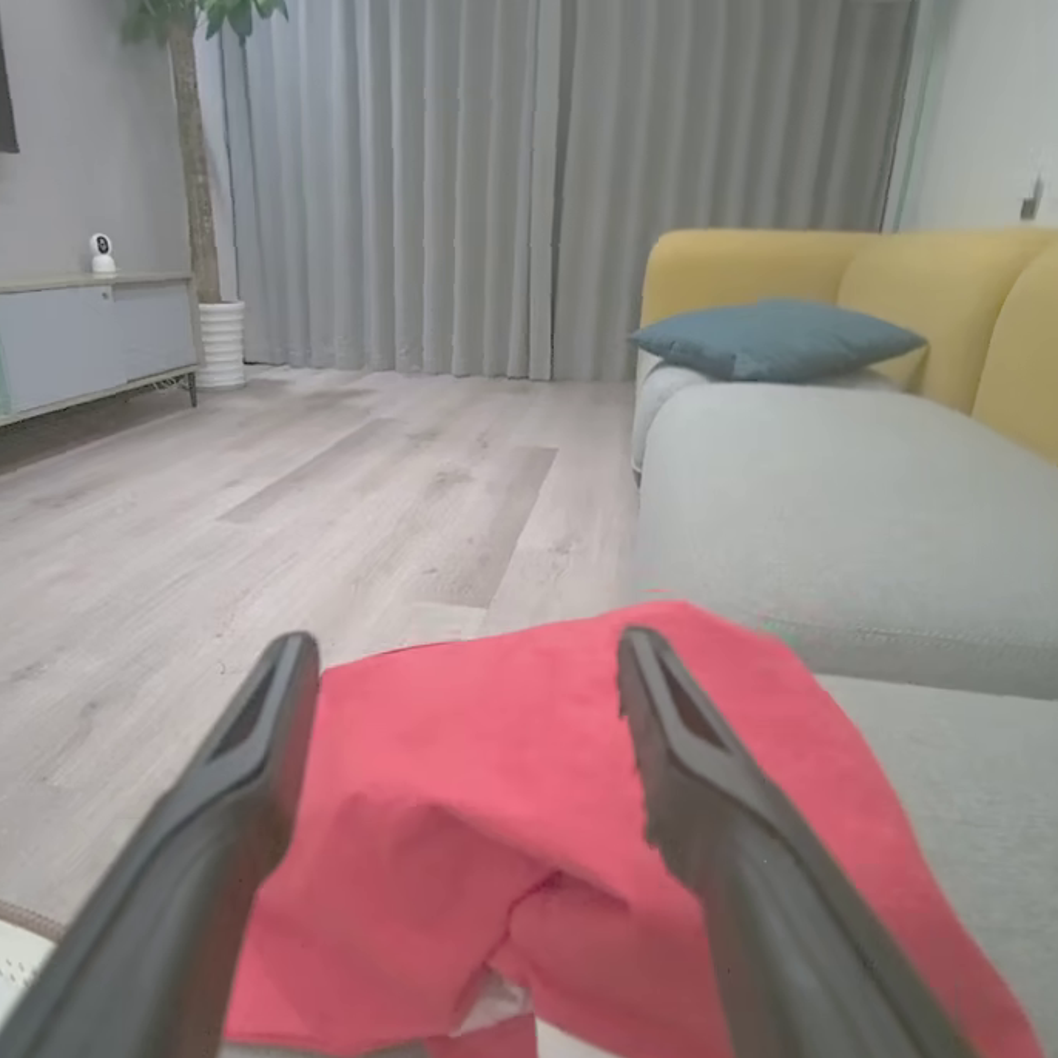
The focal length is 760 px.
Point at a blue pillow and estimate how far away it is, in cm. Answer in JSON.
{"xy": [773, 341], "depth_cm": 159.4}
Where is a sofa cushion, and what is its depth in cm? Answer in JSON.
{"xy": [855, 522], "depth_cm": 74.1}
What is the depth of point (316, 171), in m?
3.584
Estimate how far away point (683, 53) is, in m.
3.099
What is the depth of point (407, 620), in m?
1.320
